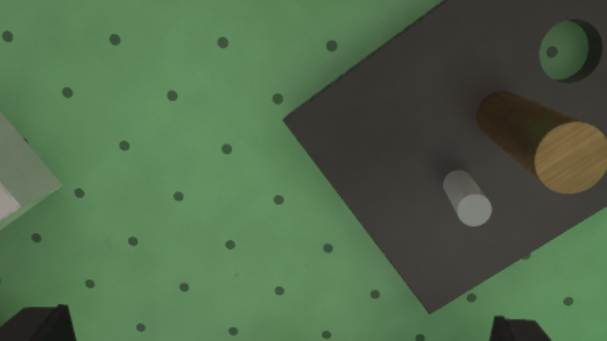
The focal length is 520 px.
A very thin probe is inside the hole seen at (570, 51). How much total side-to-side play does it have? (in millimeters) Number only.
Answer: 20
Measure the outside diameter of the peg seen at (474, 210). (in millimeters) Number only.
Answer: 10
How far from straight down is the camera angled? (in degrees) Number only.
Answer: 16
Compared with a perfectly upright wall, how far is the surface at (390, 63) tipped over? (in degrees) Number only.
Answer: 90
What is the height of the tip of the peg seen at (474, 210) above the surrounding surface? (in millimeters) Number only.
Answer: 28
